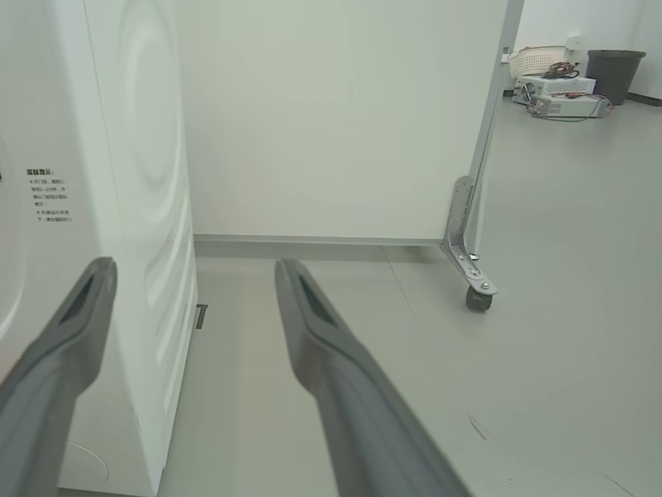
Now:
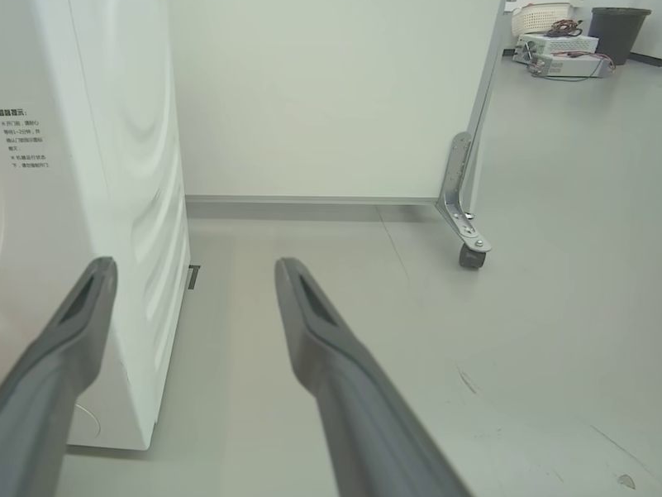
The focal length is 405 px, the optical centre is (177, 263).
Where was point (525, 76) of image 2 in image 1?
[525, 116]
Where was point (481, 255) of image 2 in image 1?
[487, 297]
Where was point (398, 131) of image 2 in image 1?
[402, 176]
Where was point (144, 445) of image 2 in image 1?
[152, 491]
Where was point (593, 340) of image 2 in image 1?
[604, 384]
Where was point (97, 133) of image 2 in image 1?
[116, 187]
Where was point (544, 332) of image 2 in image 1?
[554, 376]
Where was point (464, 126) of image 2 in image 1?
[466, 169]
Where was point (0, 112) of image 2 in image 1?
[29, 172]
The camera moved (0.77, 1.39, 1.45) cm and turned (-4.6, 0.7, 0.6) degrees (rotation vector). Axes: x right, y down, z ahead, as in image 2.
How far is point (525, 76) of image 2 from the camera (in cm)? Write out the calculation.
In image 1: (525, 116)
Lens distortion: too large to triangulate
Depth ≈ 220.2 cm
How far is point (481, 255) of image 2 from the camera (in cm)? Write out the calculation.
In image 1: (487, 297)
Lens distortion: too large to triangulate
Depth ≈ 78.6 cm
